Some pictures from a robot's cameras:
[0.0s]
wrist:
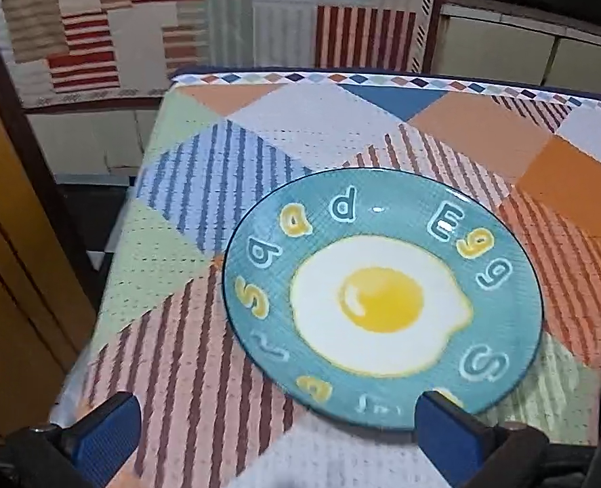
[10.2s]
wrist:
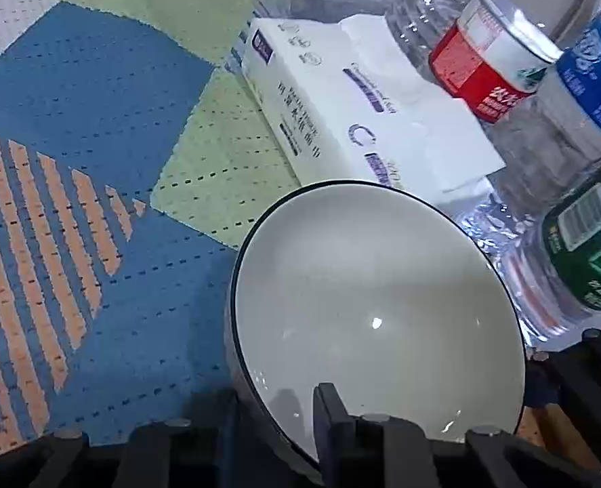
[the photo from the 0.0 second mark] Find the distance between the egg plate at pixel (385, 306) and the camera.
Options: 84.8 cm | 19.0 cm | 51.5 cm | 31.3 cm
31.3 cm
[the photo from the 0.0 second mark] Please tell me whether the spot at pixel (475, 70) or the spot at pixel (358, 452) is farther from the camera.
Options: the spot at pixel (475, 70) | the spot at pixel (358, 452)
the spot at pixel (475, 70)
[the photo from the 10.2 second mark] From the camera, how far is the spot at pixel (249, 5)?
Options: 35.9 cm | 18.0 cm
35.9 cm
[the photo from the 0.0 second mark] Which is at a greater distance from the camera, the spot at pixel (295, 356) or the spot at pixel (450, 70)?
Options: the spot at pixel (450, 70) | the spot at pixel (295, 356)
the spot at pixel (450, 70)
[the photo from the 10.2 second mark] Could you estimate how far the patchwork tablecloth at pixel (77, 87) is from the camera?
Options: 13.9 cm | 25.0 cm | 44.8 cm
25.0 cm
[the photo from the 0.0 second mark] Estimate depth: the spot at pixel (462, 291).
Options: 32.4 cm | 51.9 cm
32.4 cm
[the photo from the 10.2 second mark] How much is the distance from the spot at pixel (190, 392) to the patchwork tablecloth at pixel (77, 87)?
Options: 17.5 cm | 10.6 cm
17.5 cm
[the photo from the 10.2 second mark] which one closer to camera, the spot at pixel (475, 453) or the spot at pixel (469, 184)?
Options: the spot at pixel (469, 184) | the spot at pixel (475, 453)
the spot at pixel (475, 453)
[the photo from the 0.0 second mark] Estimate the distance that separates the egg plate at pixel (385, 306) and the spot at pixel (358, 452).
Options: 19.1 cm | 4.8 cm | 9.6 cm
9.6 cm
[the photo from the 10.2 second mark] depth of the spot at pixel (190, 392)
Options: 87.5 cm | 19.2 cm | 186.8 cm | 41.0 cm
19.2 cm
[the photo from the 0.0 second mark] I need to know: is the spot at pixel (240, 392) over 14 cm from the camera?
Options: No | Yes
Yes
